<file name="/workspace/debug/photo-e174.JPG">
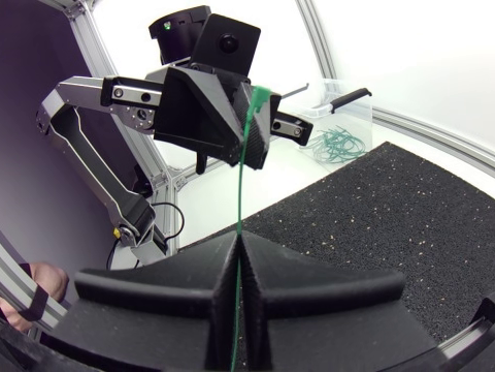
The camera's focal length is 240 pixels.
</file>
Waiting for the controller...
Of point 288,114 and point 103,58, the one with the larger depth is point 103,58.
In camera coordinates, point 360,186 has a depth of 0.451m.
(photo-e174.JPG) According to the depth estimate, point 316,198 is 0.479m from the camera.
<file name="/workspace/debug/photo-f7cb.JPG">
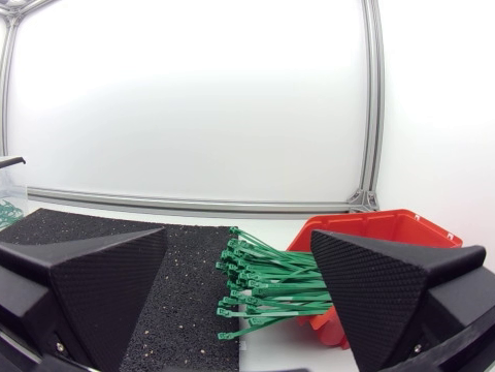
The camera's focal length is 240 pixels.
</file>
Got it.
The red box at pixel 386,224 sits 0.331m from the camera.
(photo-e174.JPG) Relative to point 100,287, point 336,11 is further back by 0.532m.
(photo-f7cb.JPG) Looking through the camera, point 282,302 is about 0.215m away.
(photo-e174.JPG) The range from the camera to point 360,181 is 0.464m.
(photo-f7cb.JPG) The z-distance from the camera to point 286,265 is 0.263m.
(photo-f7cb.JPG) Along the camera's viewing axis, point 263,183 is 0.644m out.
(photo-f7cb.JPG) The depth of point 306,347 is 0.228m.
